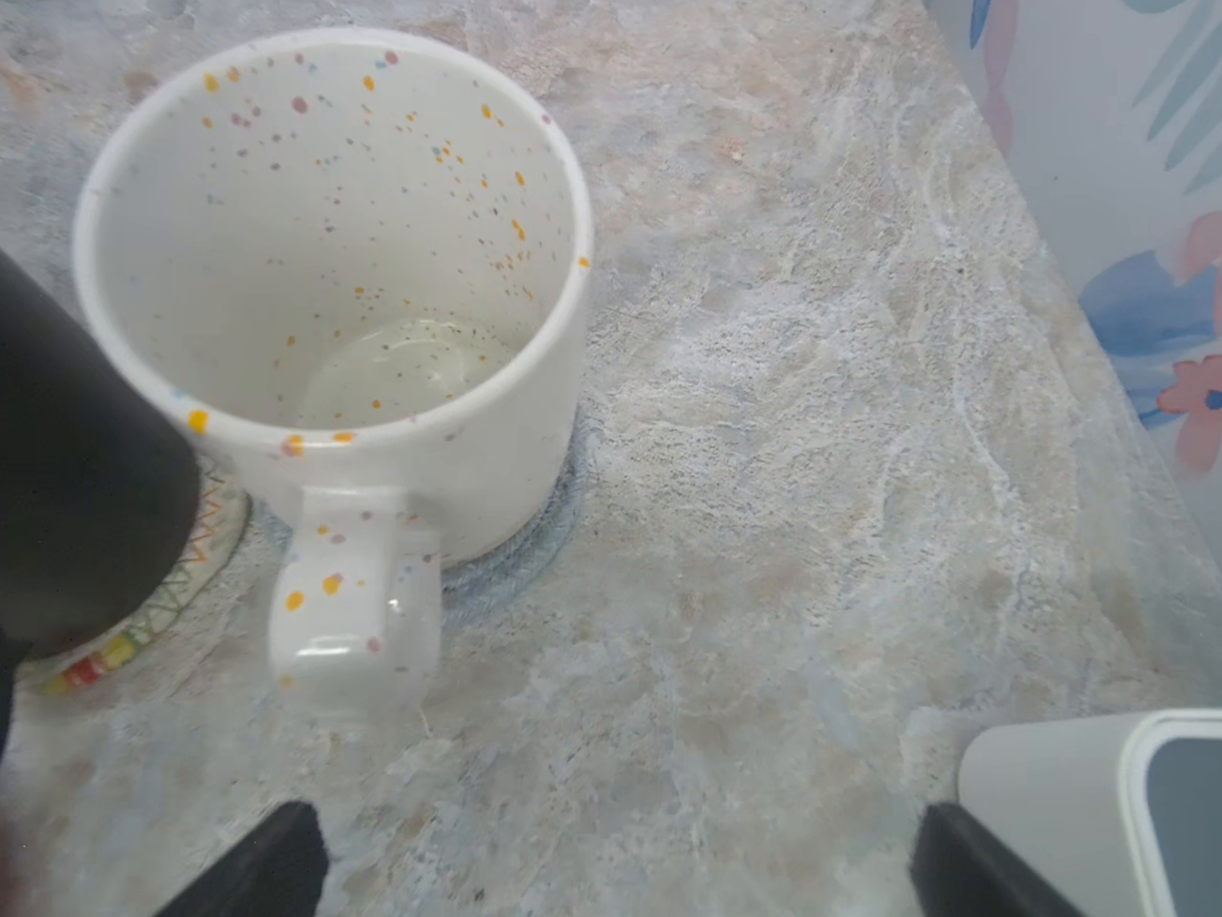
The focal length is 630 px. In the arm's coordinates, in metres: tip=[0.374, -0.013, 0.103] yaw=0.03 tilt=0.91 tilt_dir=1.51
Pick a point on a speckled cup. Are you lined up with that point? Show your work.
Speckled cup: at (341, 285)
Spot straight below the gripper: (592, 820)
Gap right in the image ≈ -0.079 m
Gap up in the image ≈ 0.130 m
Image right, in the arm's axes = (cos(yaw), sin(yaw)) = (cos(0.03), sin(0.03)) = (1.000, 0.030)
Image up, in the arm's axes = (-sin(yaw), cos(yaw)) = (-0.030, 1.000)
Move = gap right × image right + gap up × image up = -0.079 × (1.000, 0.030) + 0.130 × (-0.030, 1.000) = (-0.083, 0.128) m
Goal = tip + move = (0.374, -0.013) + (-0.083, 0.128) = (0.291, 0.115) m
Distance to move = √((-0.083)² + 0.128²) = 0.153 m
Lined up (within 0.02 m)? 0.153 ≥ 0.02, so no
